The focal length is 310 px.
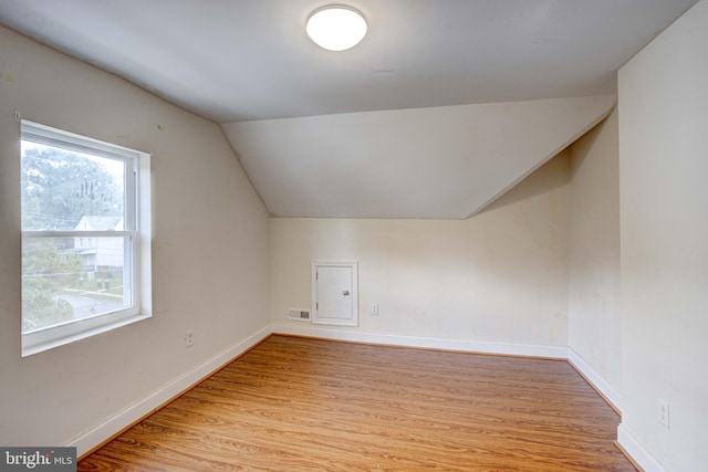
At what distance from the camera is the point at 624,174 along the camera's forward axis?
1.76 metres

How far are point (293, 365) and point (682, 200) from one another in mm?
2843

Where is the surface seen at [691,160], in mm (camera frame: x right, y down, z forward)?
(1464, -326, 1333)

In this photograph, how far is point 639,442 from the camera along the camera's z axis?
1.64 meters

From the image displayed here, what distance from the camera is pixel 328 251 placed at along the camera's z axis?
351 centimetres

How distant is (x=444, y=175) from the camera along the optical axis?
2736 mm

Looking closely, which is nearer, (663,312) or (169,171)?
(663,312)

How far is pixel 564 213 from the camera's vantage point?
290 cm

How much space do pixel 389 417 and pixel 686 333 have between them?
162 centimetres

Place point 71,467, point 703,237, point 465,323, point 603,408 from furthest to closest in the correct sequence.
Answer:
point 465,323, point 603,408, point 71,467, point 703,237

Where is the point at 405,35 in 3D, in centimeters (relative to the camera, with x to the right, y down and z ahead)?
(24, -95, 146)

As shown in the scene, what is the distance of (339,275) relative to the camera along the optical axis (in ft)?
11.4

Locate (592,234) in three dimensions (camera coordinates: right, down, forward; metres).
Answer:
(1.92, -0.01, 2.48)

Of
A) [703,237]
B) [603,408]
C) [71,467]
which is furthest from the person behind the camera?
[603,408]

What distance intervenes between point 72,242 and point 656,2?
303cm

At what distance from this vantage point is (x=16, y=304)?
143cm

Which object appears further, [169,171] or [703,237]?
[169,171]

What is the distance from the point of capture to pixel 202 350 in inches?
103

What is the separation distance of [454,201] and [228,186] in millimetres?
2153

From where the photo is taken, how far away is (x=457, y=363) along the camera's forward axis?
9.46 ft

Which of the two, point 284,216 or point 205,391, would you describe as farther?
point 284,216

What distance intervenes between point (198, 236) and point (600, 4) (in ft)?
9.16

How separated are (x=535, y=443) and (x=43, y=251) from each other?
2.91 m
